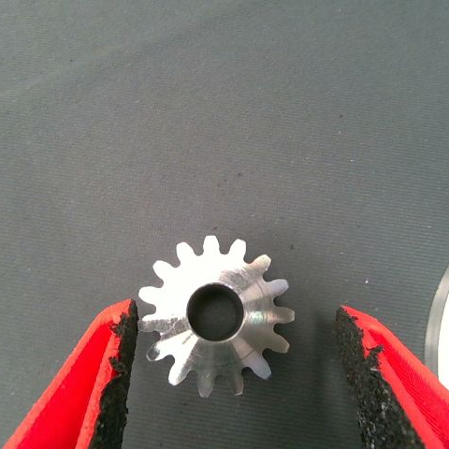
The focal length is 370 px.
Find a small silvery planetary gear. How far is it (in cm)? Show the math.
Location: (210, 270)
Edge pixels: (202, 254), (231, 389)
Size in the image = sqrt((231 - 202)**2 + (389 - 254)**2) = 138 px
Actual size ~ 4.1 cm
Depth = focal length * actual size / size in the image = 370 * 4.1 / 138 = 11.0 cm
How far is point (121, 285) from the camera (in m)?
0.122
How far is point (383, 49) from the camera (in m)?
0.144
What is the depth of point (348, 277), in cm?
12.2
